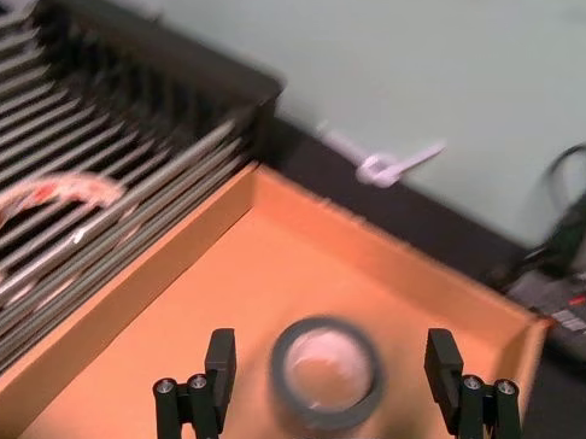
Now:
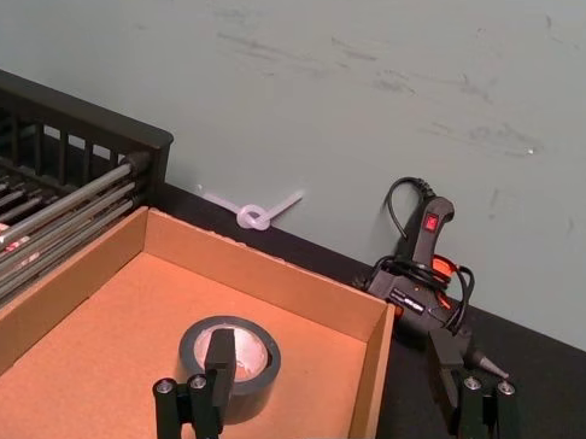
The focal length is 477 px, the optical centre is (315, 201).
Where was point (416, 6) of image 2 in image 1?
out of view
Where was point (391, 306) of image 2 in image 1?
[538, 327]
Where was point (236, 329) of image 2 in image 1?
[338, 339]
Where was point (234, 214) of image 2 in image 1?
[355, 167]
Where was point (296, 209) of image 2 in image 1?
[433, 162]
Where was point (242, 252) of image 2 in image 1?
[356, 233]
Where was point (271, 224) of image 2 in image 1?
[400, 180]
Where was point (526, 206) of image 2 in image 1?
out of view
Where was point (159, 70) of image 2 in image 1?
out of view
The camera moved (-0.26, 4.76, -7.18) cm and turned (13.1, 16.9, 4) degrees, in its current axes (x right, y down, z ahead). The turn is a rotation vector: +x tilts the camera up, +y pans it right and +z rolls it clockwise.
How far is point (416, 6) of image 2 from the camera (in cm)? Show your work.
In image 1: out of view, so can't triangulate
Depth ≈ 34.2 cm
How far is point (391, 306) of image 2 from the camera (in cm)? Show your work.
In image 1: (538, 327)
Lens distortion: small
With the camera's turn undone = (538, 327) rotated by (-13.1, -16.9, -4) degrees = (406, 424)
Shift in y = 424 − 306 = 118 px
Pixels from centre = 424 − 201 = 223 px
Depth = (focal length × move down − pixels from centre × move ahead) / shift = (477 × 4.76 − 223 × (-7.18)) / 118 = (2270.52 − (-1601.14)) / 118 = 3871.66 / 118 = 32.8 cm
